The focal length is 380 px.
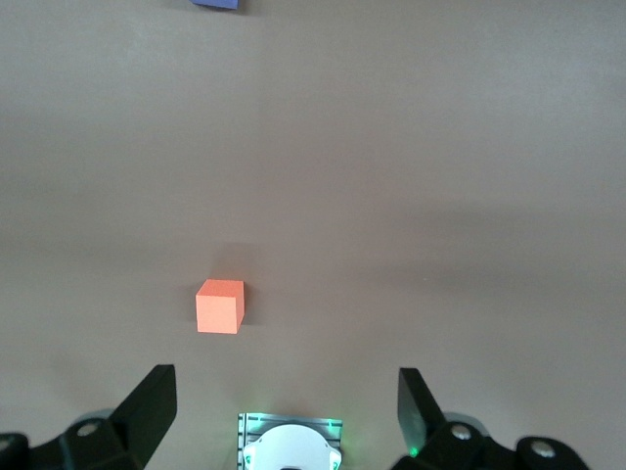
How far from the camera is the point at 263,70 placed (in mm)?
517

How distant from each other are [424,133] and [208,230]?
35.5 centimetres

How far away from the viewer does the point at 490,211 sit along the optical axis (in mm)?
576

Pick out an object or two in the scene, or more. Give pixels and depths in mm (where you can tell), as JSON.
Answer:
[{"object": "purple block", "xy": [215, 4]}, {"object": "orange block", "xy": [219, 306], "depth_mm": 569}]

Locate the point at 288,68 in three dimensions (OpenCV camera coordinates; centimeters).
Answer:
(-3.8, -23.0, 51.6)

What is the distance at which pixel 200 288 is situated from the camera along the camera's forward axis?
0.623 metres

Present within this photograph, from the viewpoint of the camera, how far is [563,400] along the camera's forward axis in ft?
2.241

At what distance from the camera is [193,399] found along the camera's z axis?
0.694m

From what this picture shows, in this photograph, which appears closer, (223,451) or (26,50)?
(26,50)

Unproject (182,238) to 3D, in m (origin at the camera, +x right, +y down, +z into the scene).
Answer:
(-0.209, 0.003, 0.595)

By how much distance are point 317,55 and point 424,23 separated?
0.484 feet

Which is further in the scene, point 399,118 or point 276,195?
point 276,195

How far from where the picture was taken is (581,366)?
0.660 m

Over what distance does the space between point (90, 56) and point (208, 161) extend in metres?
0.208

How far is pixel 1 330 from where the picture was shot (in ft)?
2.132

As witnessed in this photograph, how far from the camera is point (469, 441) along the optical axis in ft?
0.328

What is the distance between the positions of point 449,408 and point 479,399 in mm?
57

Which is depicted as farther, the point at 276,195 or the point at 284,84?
the point at 276,195
